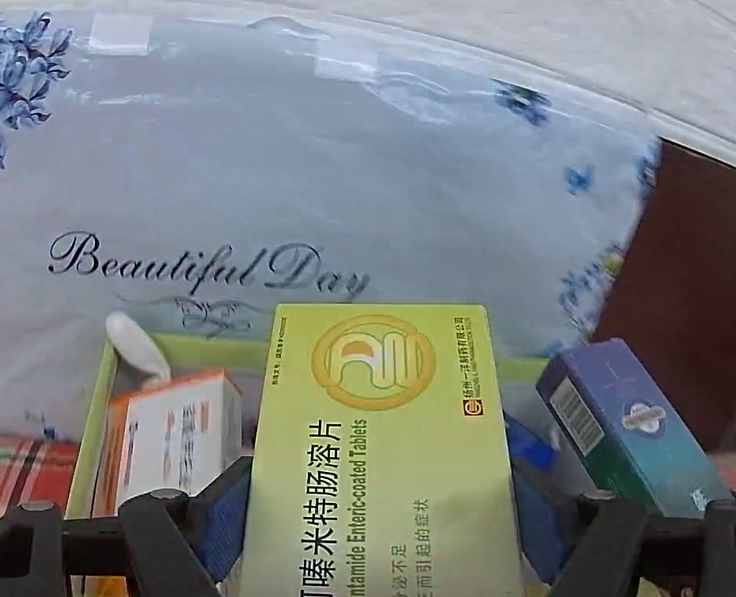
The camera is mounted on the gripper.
**Question:** How far away from the viewer does the point at (705,103) sit?
a) 7 cm b) 3 cm c) 32 cm d) 15 cm
**Answer:** c

**Question:** Calculate the distance from the point at (705,103) to the point at (486,353).
a) 28 cm b) 60 cm
**Answer:** a

**Question:** what is distance of the point at (301,423) to the camera
a) 24 cm b) 14 cm
**Answer:** b

**Question:** Is the point at (486,353) at less than 8.9 cm from the camera?
a) Yes b) No
**Answer:** b

**Question:** What's the camera's distance to the point at (693,555)?
a) 5 cm b) 8 cm
**Answer:** b

**Question:** Depth to the point at (62,349), please.
a) 61 cm b) 31 cm c) 234 cm d) 119 cm
**Answer:** b

**Question:** Is the separation between the point at (99,471) and the camera under 13 cm?
a) No b) Yes
**Answer:** a

